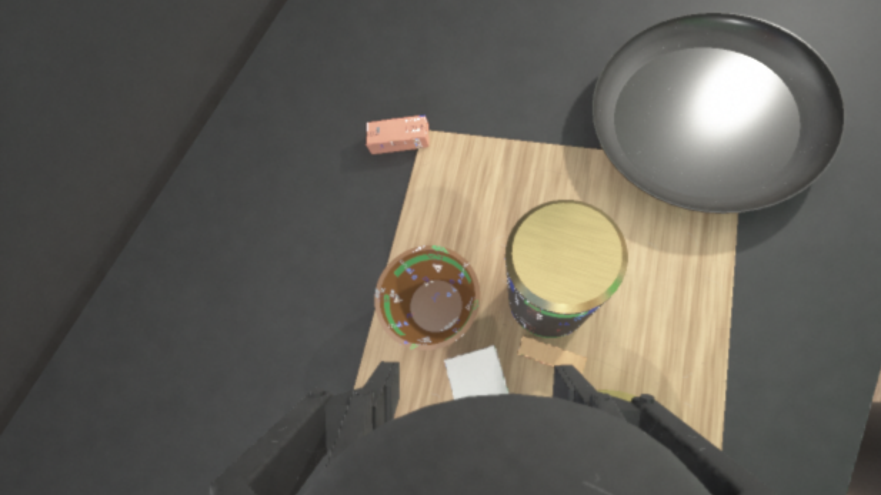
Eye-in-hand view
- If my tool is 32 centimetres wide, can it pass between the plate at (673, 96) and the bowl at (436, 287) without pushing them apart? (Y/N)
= N
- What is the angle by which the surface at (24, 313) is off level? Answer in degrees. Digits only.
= 90
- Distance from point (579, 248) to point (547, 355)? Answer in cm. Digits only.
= 12
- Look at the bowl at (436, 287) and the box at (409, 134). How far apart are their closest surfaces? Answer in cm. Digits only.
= 12
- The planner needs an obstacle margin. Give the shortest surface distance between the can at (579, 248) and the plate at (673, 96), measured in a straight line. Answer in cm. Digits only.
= 8
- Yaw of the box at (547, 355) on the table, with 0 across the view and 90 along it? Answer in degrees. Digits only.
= 21
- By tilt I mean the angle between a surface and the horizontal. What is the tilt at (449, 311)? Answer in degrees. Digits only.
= 0
